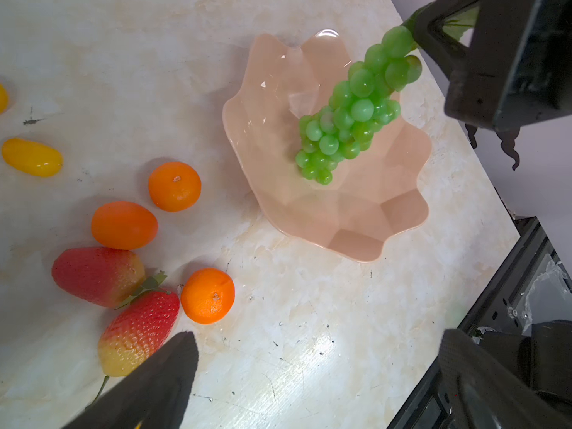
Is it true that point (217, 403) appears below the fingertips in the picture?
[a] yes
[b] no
a
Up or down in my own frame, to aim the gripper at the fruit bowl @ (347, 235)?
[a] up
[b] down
b
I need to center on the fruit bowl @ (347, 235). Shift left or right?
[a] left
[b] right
b
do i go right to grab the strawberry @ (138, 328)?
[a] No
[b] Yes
a
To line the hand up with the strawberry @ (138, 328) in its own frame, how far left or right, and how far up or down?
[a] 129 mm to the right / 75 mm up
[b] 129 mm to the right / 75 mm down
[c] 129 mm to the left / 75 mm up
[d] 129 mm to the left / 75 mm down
d
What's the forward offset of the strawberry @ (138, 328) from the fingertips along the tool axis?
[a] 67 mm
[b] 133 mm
a
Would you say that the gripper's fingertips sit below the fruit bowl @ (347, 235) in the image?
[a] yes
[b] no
a
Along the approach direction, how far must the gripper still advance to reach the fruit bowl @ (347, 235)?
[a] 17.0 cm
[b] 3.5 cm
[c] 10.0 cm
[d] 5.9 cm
a
